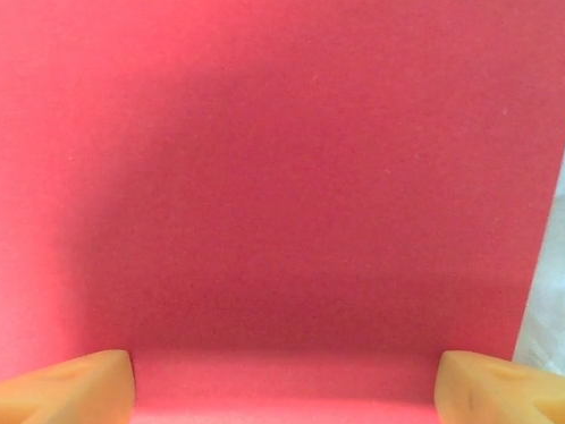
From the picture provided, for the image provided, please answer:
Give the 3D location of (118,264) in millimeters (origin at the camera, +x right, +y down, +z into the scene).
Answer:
(-32, 10, 86)

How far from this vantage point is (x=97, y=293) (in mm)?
88

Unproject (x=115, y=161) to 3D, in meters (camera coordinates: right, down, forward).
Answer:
(-0.030, -0.009, 0.080)

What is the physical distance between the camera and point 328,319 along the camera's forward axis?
0.086 meters

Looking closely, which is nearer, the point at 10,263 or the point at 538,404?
the point at 538,404

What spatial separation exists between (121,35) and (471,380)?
0.085m

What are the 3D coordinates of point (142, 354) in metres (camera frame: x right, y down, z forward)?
(-0.029, 0.029, 0.091)

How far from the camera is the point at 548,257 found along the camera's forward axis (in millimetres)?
84

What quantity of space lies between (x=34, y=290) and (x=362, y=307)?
6.7 cm

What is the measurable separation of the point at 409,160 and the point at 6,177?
0.246 feet

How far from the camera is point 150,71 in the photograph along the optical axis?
0.244 feet

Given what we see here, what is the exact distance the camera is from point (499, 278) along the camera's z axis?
8.2 cm

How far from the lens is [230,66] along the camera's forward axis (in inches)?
2.89

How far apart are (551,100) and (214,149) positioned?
0.058m

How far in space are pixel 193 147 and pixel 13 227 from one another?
0.041m

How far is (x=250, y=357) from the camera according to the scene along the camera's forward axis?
0.295 ft

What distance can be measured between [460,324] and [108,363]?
6.7cm

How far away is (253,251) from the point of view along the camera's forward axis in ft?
0.273

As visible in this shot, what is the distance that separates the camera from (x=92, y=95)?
77mm
